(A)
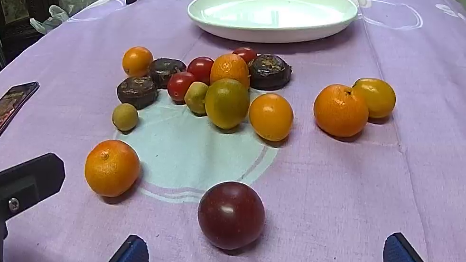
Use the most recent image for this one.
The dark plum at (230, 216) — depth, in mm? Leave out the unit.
153
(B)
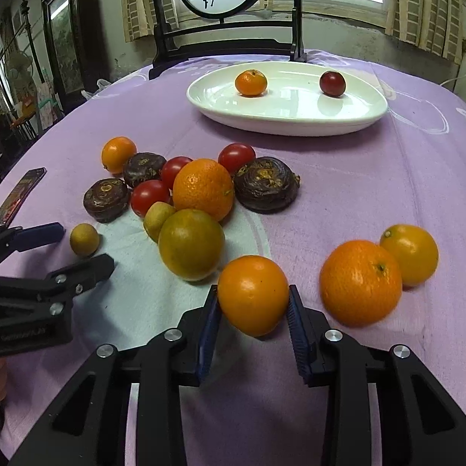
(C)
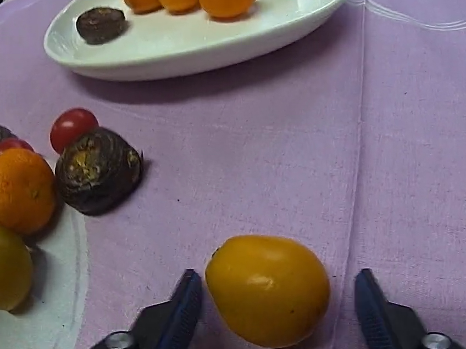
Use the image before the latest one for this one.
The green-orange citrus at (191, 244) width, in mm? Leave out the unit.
36
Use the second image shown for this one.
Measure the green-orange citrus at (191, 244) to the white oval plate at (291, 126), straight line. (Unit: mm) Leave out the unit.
134
